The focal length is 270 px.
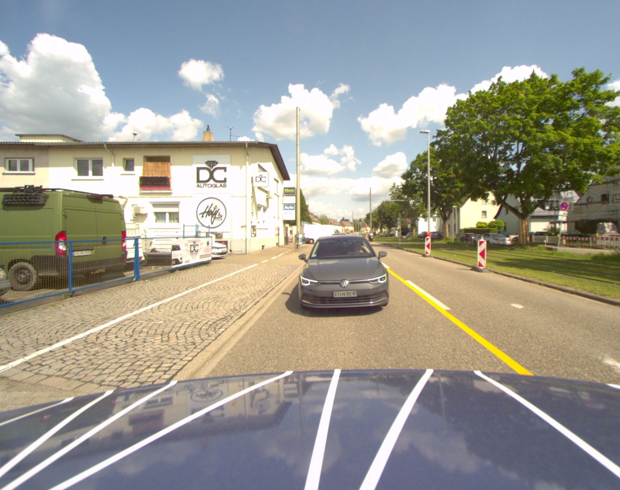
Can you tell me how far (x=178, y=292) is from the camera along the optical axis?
7.83m

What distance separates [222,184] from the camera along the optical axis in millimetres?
18410

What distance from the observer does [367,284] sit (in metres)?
4.78

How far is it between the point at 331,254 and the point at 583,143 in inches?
751

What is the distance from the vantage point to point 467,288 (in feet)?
24.2

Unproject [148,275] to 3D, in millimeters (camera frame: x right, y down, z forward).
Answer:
(-5788, 1077, 10712)

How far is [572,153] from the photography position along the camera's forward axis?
18983mm

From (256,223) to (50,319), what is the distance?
14.1 m

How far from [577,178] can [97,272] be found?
1191 inches

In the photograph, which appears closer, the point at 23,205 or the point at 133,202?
the point at 23,205

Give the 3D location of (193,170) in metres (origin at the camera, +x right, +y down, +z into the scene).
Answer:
(-7.44, -4.91, 18.53)

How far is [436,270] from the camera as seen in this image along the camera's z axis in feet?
35.2

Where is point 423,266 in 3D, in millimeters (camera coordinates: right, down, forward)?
(5341, 978, 12240)

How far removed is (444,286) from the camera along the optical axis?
7.55m

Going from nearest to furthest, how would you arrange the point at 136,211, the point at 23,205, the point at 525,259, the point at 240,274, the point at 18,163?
the point at 23,205 < the point at 240,274 < the point at 525,259 < the point at 136,211 < the point at 18,163

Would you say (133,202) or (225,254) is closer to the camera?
(225,254)

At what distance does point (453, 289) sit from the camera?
7178mm

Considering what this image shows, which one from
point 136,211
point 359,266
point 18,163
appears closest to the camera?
point 359,266

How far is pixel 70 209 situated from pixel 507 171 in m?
29.5

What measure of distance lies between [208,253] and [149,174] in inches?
379

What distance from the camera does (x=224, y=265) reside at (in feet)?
44.2

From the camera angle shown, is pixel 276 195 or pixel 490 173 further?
pixel 276 195

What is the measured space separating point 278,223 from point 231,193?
853 centimetres
